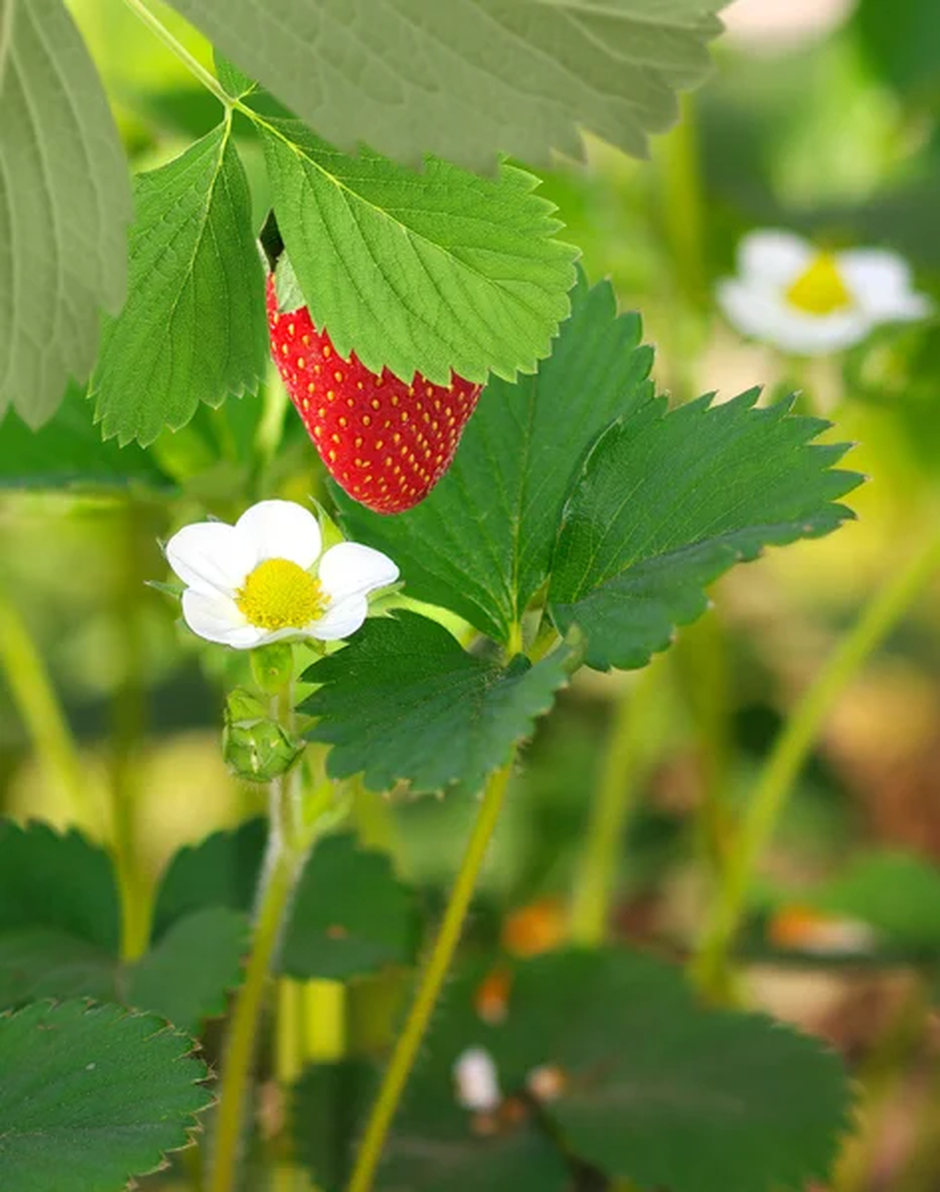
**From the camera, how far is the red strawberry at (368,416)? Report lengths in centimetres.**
roughly 29.4 cm

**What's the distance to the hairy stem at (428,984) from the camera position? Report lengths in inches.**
roughly 12.5 in

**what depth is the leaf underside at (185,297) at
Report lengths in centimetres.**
roughly 28.2 cm

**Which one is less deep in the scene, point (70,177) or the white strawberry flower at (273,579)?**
point (70,177)

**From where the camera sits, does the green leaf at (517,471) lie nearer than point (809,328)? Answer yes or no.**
yes

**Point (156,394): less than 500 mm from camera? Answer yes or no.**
yes

